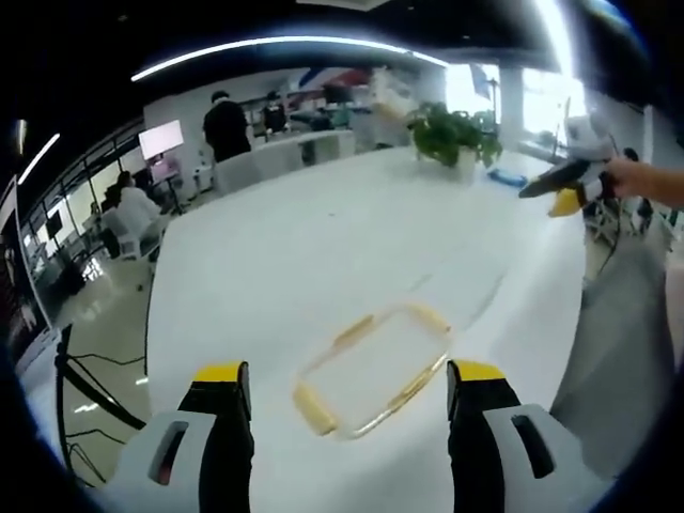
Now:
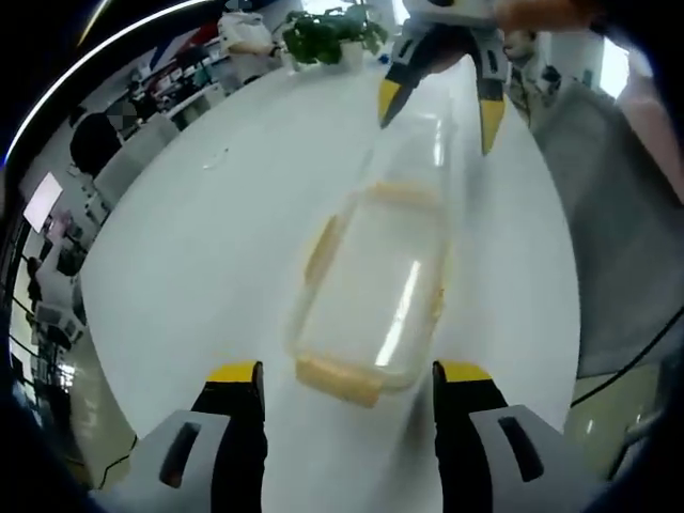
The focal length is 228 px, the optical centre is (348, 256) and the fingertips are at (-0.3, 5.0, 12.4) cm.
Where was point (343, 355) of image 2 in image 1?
[325, 397]
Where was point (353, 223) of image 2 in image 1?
[385, 325]
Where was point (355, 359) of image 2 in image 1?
[330, 402]
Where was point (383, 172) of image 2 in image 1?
[430, 296]
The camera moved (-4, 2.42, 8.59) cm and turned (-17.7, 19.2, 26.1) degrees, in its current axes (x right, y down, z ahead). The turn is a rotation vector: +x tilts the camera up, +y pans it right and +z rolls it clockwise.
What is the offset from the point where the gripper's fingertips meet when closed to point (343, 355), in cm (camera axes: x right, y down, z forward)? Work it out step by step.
Match in image 1: (325, 397)
Lens distortion: too large to triangulate
Depth ≈ 16.2 cm
Right of the camera ≈ -0.4 cm
Down from the camera ≈ 7.5 cm
Offset = (right, down, depth) − fingertips = (-0.4, 7.5, 16.2) − (-0.3, 5.0, 12.4) = (-0.1, 2.5, 3.8) cm
Is that point where the fingertips would close? no
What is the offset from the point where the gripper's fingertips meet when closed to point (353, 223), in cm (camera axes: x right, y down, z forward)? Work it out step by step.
Match in image 1: (385, 325)
Lens distortion: too large to triangulate
Depth ≈ 22.6 cm
Right of the camera = (x − centre x) × depth ÷ focal length = (353 − 348) × 22.6 ÷ 228 = 0.5 cm
Down from the camera = (y − centre y) × depth ÷ focal length = (223 − 256) × 22.6 ÷ 228 = -3.3 cm
Offset = (right, down, depth) − fingertips = (0.5, -3.3, 22.6) − (-0.3, 5.0, 12.4) = (0.8, -8.3, 10.2) cm
Is that point where the fingertips would close? no
